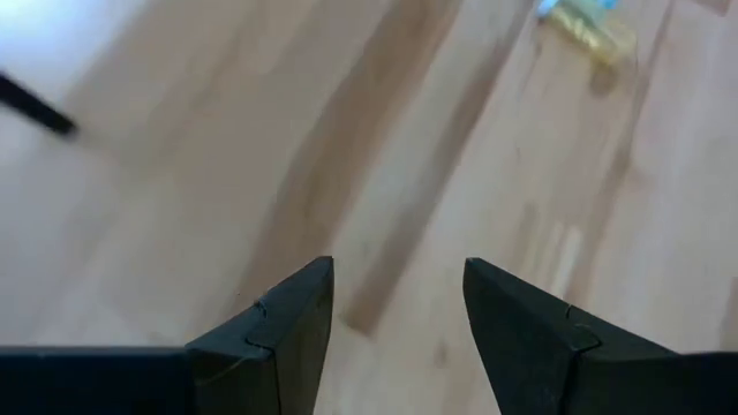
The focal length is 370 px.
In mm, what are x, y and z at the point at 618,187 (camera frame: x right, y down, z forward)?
(155, -15, 232)

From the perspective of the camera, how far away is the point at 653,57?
0.258 m

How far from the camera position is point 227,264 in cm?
19.9

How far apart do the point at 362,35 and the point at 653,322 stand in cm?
24.6

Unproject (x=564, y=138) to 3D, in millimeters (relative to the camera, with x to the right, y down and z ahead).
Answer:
(123, -46, 236)

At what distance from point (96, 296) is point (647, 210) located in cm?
31.8

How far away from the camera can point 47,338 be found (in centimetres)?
18.2

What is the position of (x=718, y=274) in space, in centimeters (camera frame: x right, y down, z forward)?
(21.1, 3.9, 22.5)

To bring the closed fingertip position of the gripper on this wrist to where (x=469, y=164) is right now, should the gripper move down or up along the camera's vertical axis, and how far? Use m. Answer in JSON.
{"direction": "up", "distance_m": 0.047}

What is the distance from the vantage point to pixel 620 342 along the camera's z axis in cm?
6.1

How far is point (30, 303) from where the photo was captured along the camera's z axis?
0.608ft

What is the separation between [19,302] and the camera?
0.606ft

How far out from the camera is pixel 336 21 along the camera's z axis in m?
0.240

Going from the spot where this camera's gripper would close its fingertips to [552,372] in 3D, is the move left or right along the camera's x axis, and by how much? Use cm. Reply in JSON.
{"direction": "right", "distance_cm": 2.2}

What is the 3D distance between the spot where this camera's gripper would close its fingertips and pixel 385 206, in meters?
0.107

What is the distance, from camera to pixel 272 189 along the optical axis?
0.211 metres

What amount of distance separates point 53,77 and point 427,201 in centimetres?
22.7

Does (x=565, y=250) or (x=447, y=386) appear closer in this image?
(x=447, y=386)

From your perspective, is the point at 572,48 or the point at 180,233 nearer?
the point at 180,233

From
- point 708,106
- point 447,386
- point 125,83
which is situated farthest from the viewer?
point 708,106

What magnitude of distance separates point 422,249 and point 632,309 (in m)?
0.128

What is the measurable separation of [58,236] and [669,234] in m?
0.349

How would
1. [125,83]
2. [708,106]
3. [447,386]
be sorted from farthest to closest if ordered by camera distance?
[708,106]
[125,83]
[447,386]

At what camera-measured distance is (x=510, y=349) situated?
0.262 ft

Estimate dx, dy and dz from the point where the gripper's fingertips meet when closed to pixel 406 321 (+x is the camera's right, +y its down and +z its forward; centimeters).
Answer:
(0.9, 4.1, 9.2)

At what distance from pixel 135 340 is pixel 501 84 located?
10.09 inches

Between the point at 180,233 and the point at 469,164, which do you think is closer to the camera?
the point at 180,233
